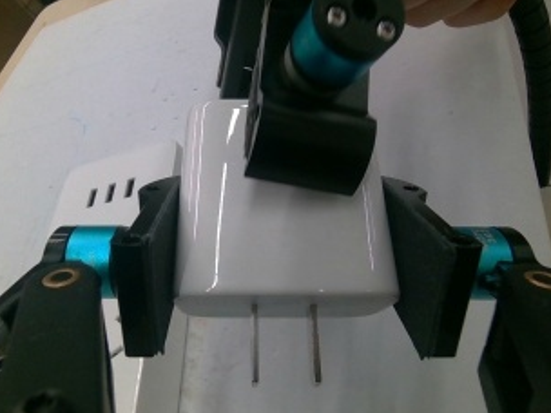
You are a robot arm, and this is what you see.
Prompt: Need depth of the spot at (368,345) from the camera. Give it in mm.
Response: 160mm

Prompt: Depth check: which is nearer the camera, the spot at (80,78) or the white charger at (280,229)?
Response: The white charger at (280,229)

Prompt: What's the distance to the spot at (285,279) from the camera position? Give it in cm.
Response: 8.4cm

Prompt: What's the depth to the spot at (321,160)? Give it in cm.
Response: 8.5cm

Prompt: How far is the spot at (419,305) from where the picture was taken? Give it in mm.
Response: 84mm

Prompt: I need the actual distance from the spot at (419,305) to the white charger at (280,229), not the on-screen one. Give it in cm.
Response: 3.3cm

